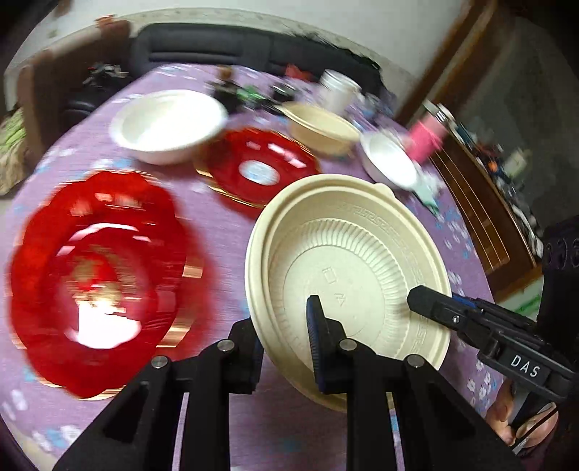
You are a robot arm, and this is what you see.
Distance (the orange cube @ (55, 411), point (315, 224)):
orange cube not visible
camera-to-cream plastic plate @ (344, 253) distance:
16 centimetres
